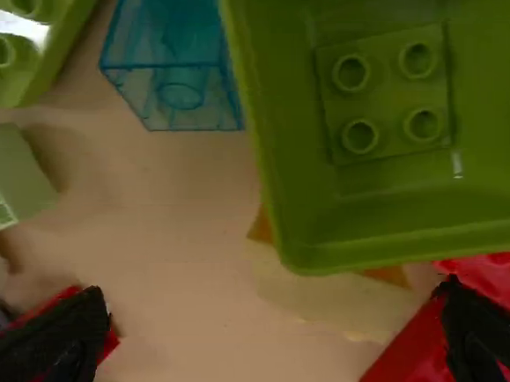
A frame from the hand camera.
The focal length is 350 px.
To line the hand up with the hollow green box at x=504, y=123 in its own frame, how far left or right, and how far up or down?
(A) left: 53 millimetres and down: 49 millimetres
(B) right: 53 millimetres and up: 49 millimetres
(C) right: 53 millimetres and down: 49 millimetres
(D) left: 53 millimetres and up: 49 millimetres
(B) right: 53 millimetres and up: 49 millimetres
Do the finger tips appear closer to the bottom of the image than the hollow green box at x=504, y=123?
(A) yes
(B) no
(A) yes
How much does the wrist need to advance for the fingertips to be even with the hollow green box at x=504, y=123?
7 millimetres
